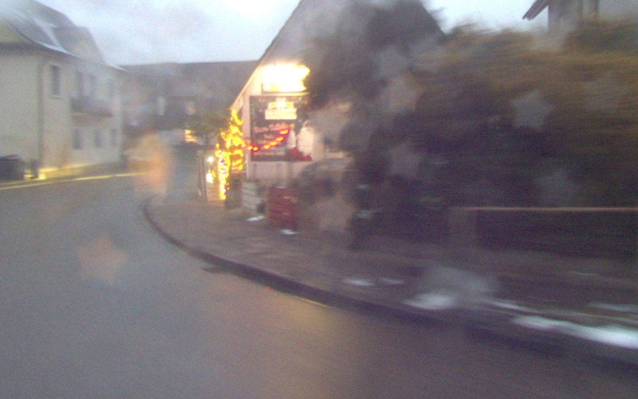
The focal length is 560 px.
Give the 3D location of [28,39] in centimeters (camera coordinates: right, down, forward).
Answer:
(-1498, -809, 2987)

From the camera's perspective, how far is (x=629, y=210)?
5.75m

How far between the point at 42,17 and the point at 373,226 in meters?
34.2

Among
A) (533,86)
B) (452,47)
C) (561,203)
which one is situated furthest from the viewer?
(452,47)

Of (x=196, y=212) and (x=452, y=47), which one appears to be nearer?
(x=452, y=47)

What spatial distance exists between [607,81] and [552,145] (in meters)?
1.17

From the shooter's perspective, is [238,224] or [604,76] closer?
[604,76]

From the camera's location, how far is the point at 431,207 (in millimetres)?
7896

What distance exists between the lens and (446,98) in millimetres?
6881

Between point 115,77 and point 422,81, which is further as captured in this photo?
point 115,77

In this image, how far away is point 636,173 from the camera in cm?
562

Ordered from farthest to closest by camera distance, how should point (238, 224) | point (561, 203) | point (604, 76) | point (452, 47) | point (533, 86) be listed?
point (238, 224)
point (452, 47)
point (561, 203)
point (533, 86)
point (604, 76)

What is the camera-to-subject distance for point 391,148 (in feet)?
25.1

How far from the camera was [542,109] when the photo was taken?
593cm

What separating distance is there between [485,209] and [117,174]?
31.2 metres

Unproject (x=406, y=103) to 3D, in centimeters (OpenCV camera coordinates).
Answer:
(115, -122, 727)

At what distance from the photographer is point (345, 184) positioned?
11.0 meters

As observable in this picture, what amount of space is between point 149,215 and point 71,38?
24149mm

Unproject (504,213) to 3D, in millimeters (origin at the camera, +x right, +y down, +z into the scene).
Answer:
(2313, 176, 6917)

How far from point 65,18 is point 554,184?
4170 centimetres

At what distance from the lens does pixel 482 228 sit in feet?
23.6

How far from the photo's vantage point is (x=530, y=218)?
6.63 m

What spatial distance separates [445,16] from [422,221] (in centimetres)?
277
